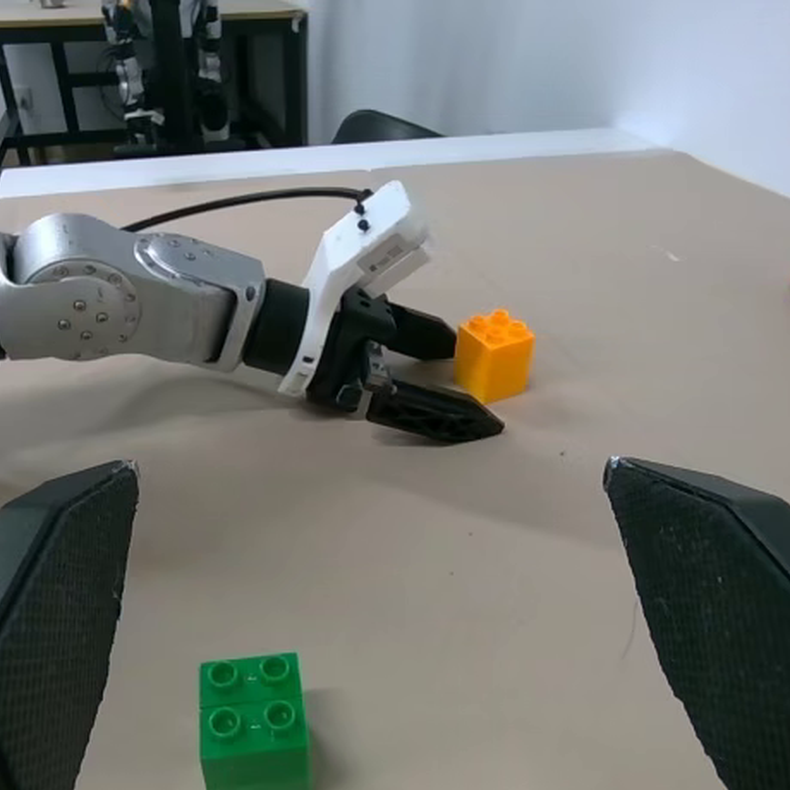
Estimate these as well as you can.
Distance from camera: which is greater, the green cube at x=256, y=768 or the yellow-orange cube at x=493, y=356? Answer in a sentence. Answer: The yellow-orange cube, it's more distant.
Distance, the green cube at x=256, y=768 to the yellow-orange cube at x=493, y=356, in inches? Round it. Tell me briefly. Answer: Somewhere around 10 inches.
